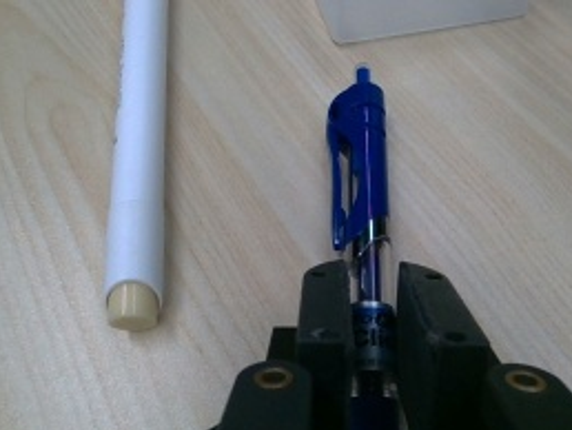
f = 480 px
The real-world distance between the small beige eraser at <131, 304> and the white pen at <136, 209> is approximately 1 inch.
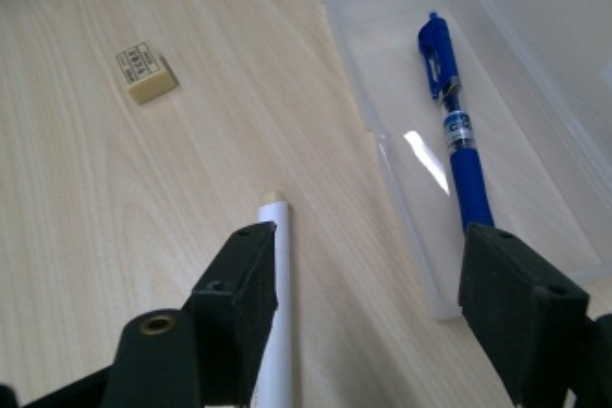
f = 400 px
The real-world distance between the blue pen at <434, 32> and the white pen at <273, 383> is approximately 7 inches.
